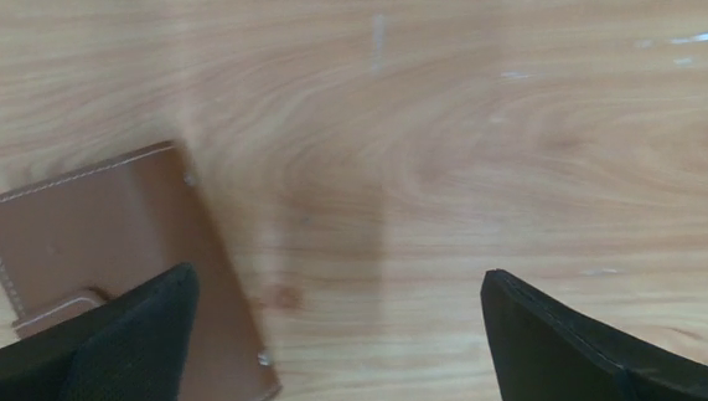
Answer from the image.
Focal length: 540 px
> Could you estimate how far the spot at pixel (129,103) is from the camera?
199 millimeters
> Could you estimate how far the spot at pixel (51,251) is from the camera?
181 millimeters
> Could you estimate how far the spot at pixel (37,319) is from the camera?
183 millimeters
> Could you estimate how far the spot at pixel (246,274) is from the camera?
211 millimeters
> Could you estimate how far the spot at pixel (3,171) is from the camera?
198 millimeters
